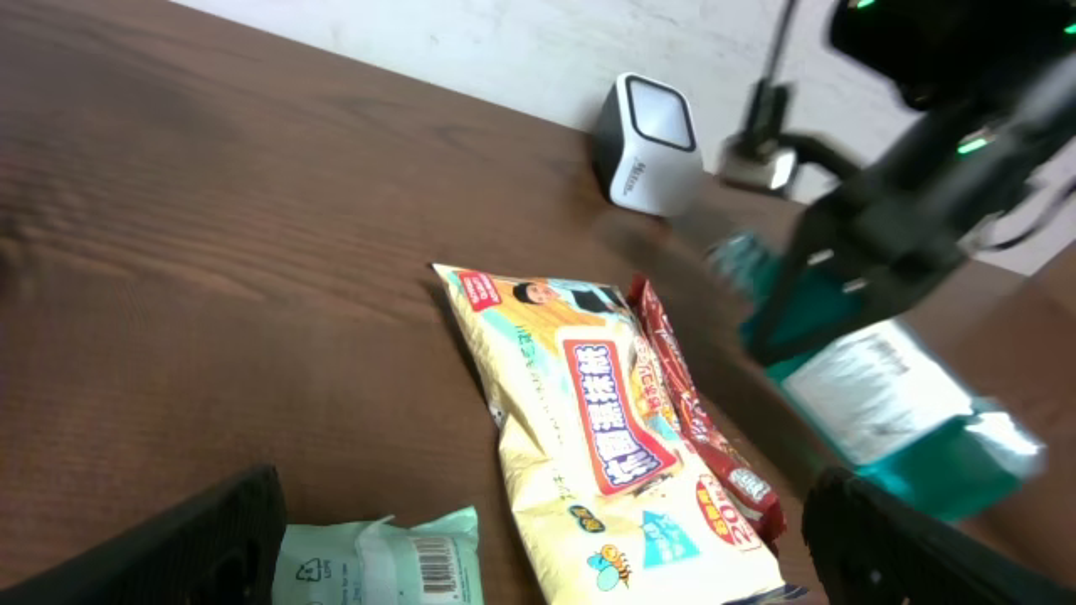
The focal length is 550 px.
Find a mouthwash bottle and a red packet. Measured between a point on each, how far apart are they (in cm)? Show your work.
Mouthwash bottle: pixel (925, 437), depth ≈ 25.2 cm
Red packet: pixel (748, 489), depth ≈ 27.9 cm
Difference in the image plane ≈ 8.0 cm
Depth difference = 27.9 - 25.2 = 2.7 cm
Total distance = √(difference in the image plane² + depth difference²) = √(8.0² + 2.7²) = 8.4 cm
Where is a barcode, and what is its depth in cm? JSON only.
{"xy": [434, 548], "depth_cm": 20.7}
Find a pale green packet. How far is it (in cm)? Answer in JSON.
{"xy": [348, 563], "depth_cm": 19.0}
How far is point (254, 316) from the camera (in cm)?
27.5
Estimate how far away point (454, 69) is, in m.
0.544
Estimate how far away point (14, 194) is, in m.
0.272
